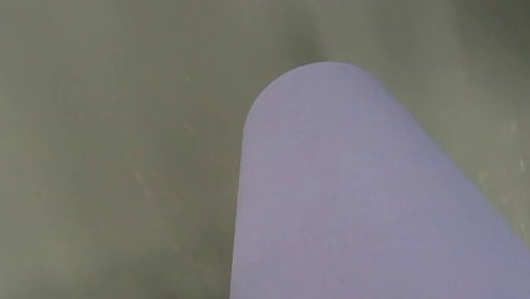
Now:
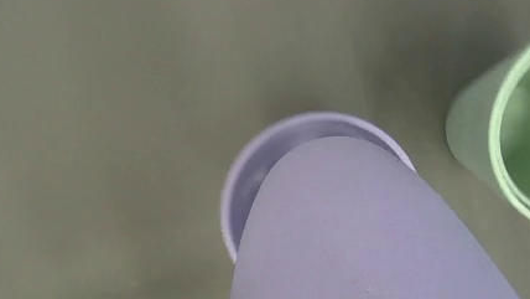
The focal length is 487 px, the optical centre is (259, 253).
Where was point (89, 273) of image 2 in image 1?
[124, 236]
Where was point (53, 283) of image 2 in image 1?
[87, 247]
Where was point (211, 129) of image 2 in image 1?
[255, 64]
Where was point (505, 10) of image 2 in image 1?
out of view
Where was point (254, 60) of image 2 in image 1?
out of view
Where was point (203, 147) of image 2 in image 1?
[247, 86]
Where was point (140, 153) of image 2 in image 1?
[172, 97]
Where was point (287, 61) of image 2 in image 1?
out of view
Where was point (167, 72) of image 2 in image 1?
out of view
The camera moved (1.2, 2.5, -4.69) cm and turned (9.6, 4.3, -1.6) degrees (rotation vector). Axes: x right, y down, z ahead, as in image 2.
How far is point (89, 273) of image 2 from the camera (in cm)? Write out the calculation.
Match in image 1: (124, 236)
Lens distortion: small
Without the rotation = (124, 236) rotated by (-9.6, -4.3, 1.6) degrees = (82, 314)
Parallax in y = 314 - 273 = 41 px
Pixels from centre = 314 - 253 = 61 px
Depth = (focal length * move down - pixels from centre * move ahead) / parallax = (487 * 2.5 - 61 * (-4.69)) / 41 = (1217.5 - (-286.09)) / 41 = 1503.59 / 41 = 36.7 cm
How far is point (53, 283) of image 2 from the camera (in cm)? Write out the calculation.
Match in image 1: (87, 247)
Lens distortion: small
Without the rotation = (87, 247) rotated by (-9.6, -4.3, 1.6) degrees = (41, 325)
Parallax in y = 325 - 283 = 42 px
Pixels from centre = 325 - 253 = 72 px
Depth = (focal length * move down - pixels from centre * move ahead) / parallax = (487 * 2.5 - 72 * (-4.69)) / 42 = (1217.5 - (-337.68)) / 42 = 1555.18 / 42 = 37.0 cm
